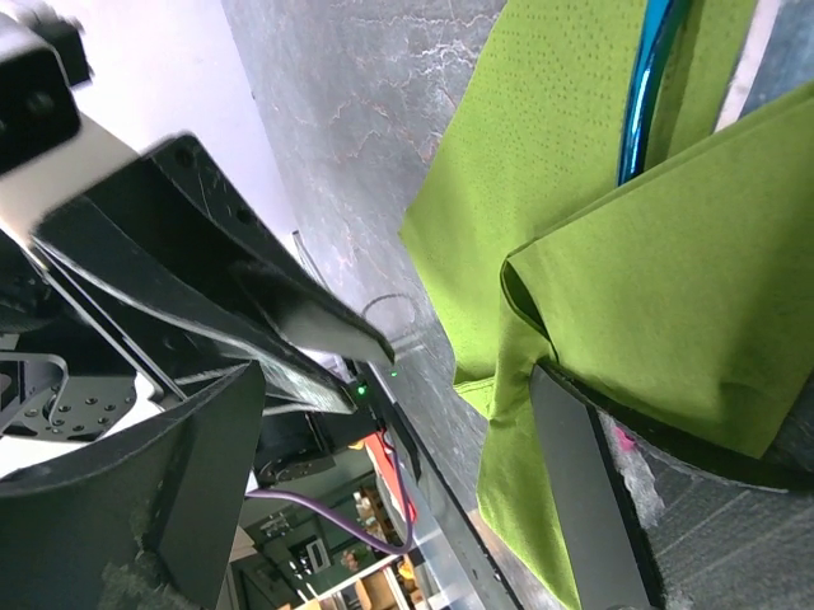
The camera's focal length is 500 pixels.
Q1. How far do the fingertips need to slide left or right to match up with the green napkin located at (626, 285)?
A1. I need to move sideways to line up with the green napkin located at (626, 285), and the move is 4.3 centimeters to the right.

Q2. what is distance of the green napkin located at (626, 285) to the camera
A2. The distance from the camera to the green napkin located at (626, 285) is 9.1 centimeters.

